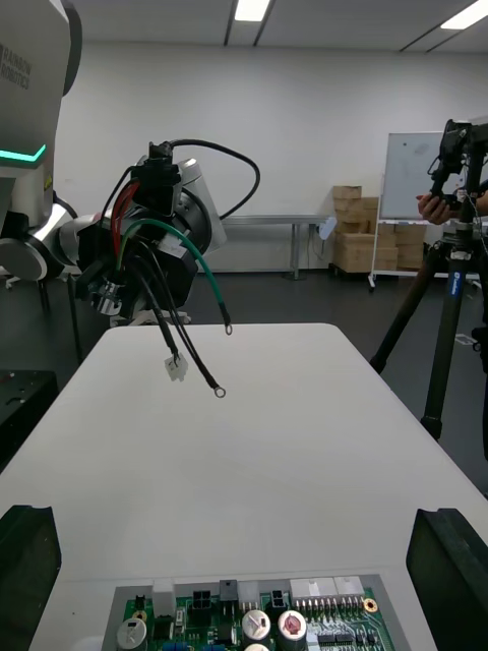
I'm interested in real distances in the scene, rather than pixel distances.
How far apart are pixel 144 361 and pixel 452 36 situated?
17.295ft

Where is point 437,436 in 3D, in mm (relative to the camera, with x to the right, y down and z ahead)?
(491, 272, 979)

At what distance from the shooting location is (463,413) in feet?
7.67

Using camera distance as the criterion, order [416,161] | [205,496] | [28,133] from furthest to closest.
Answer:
1. [416,161]
2. [205,496]
3. [28,133]

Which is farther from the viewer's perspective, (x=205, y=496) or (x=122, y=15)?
(x=122, y=15)

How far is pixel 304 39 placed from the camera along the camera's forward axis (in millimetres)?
4323

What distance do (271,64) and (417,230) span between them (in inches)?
97.79

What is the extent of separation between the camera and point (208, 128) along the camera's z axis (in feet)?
14.71

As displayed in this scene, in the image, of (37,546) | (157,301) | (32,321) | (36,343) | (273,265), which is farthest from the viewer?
(273,265)

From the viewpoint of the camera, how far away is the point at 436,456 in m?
0.65

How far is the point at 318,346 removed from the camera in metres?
1.11

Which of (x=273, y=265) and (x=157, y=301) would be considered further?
(x=273, y=265)

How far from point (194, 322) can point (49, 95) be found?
3.29 meters

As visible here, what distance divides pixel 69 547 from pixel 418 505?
456 mm

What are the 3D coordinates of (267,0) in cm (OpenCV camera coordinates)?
(27.3, -303.4, 367.2)

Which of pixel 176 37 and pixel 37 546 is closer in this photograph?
pixel 37 546

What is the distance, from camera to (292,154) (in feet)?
15.13

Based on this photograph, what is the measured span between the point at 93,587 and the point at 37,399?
1820 mm

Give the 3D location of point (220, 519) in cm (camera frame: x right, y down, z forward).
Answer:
(-2.4, 25.2, 52.0)

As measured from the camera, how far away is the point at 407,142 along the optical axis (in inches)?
163.05

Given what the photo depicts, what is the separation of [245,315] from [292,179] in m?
1.96

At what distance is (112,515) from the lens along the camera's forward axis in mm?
526

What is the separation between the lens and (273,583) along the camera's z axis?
0.28 m
